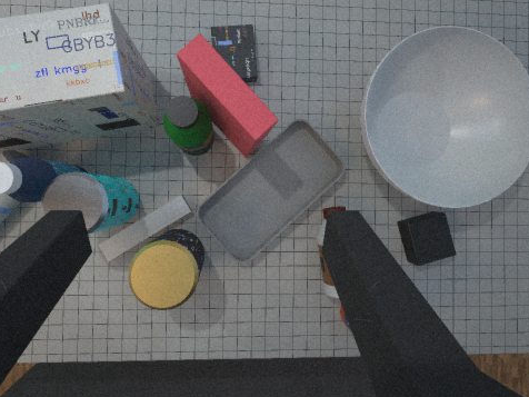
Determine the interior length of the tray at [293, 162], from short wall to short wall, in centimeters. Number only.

19.6

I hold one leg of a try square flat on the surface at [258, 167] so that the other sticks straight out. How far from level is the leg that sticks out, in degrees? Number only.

90

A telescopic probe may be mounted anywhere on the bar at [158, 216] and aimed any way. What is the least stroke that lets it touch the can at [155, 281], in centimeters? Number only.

0.6

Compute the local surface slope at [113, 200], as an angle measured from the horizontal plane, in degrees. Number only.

90

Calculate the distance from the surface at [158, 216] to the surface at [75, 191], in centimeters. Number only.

12.6

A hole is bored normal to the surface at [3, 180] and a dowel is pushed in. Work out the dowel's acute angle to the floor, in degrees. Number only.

90

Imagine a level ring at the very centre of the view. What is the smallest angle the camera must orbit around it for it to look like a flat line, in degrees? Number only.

82

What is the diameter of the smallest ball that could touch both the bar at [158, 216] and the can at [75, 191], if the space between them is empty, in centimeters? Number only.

0.7

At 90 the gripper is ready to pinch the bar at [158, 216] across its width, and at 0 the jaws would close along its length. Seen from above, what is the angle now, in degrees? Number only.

31

